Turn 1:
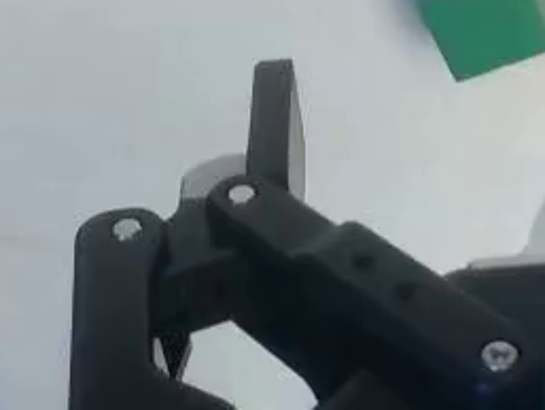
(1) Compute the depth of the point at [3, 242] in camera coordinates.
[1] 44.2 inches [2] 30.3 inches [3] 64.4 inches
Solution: 2
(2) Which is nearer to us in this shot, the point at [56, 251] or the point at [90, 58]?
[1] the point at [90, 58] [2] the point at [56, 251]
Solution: 1
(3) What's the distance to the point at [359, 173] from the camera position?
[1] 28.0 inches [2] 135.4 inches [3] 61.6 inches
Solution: 1
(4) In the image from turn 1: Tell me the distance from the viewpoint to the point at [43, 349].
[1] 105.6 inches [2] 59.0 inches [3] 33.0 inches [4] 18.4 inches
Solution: 3
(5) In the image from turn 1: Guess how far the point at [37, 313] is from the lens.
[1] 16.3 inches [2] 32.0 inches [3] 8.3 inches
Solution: 2
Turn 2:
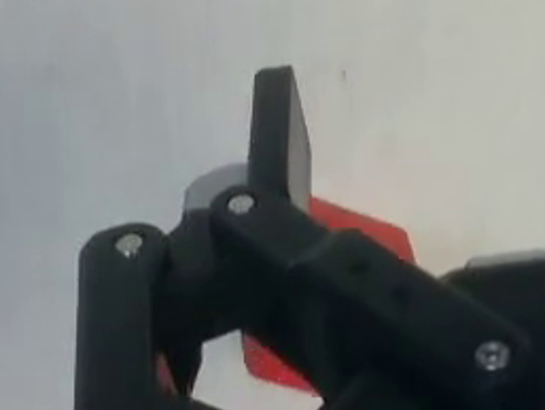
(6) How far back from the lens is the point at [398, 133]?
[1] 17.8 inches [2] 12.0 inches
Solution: 1
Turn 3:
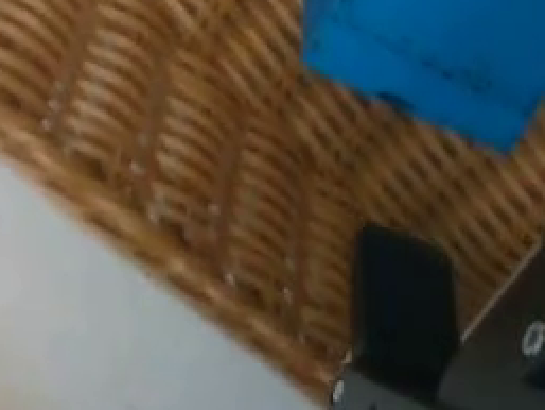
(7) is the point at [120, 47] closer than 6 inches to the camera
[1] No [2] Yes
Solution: 1
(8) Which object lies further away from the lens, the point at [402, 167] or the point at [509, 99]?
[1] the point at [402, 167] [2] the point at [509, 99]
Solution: 1
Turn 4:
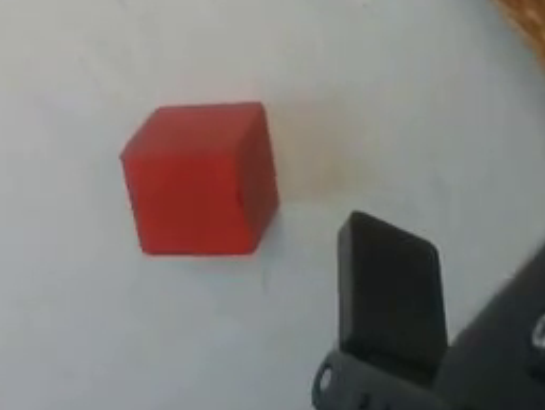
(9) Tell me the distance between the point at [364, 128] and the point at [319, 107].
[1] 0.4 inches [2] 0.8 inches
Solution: 2
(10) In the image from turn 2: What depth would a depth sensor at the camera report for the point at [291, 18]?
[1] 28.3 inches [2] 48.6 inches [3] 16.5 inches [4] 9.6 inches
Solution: 3
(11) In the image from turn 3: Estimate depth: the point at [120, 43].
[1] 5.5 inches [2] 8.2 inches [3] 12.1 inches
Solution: 3
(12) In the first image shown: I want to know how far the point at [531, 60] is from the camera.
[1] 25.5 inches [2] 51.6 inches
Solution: 1
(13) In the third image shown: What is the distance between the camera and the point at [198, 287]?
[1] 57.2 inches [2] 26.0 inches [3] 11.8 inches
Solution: 3
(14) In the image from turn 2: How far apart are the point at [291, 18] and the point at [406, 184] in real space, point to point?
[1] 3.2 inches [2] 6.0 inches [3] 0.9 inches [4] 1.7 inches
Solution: 1
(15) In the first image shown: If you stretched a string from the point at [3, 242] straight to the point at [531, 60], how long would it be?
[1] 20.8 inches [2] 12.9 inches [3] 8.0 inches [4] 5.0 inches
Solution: 2
